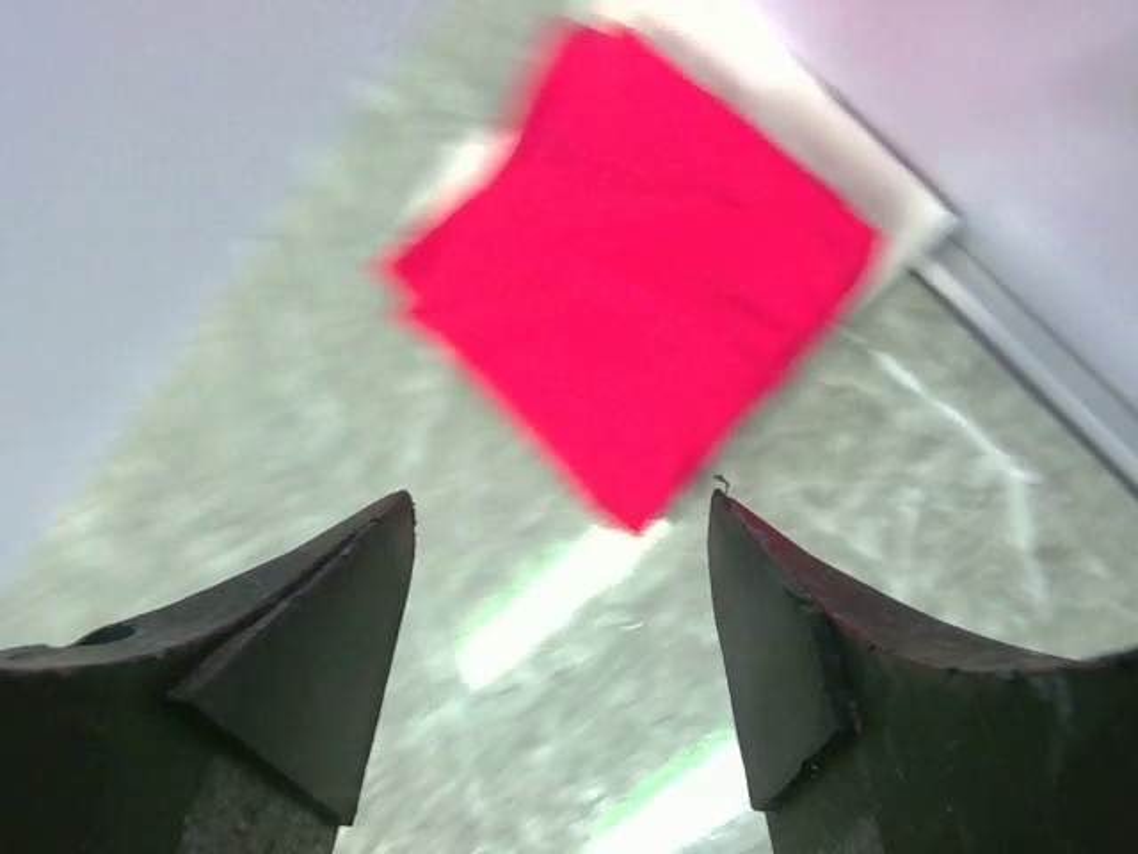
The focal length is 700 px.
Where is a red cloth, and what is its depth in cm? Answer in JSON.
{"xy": [649, 262], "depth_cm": 38.9}
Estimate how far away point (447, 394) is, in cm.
50.4
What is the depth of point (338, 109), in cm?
53.0
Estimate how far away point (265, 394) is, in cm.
57.4
